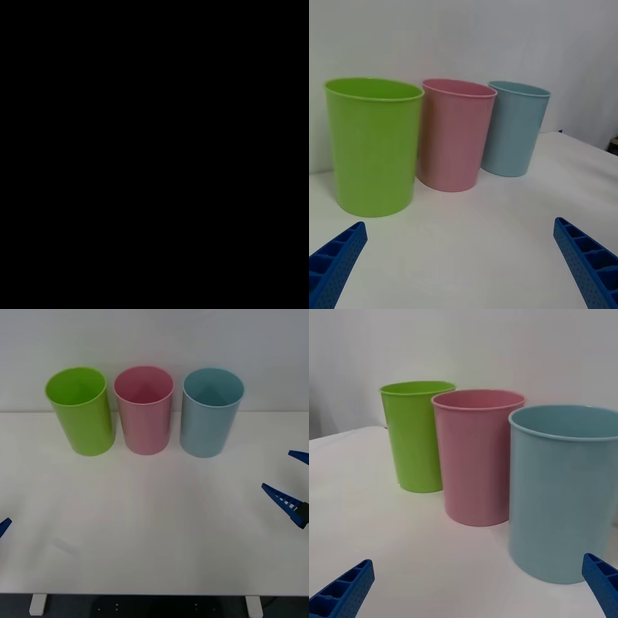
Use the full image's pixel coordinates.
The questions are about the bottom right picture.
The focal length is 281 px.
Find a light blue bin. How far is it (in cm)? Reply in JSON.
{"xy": [570, 491], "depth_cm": 33.1}
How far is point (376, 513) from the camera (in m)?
0.573
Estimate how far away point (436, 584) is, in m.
0.408
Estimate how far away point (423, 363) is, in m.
0.760
